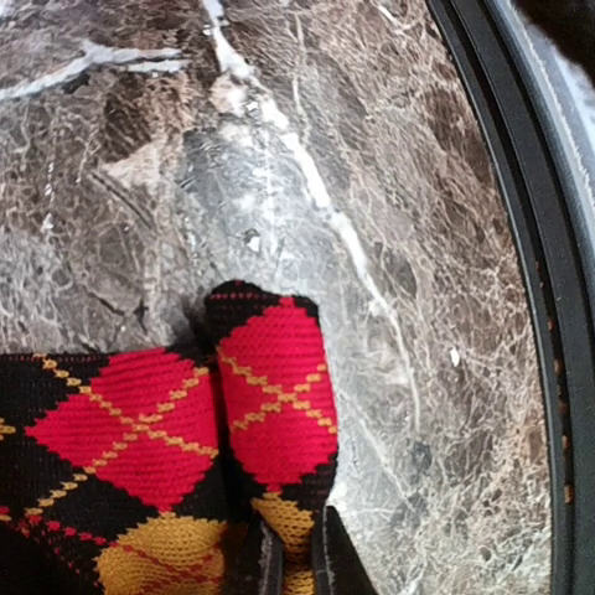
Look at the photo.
Input: If the end effector wanted to touch the argyle sock near x=268, y=337, how should it shift along each of its own axes in cm?
Output: left: 0.6 cm, up: 4.8 cm and forward: 0.7 cm
Input: If the end effector wanted to touch the knit near x=62, y=474, how should it shift along each of its own axes in cm?
Output: left: 5.0 cm, up: 2.2 cm and back: 0.8 cm
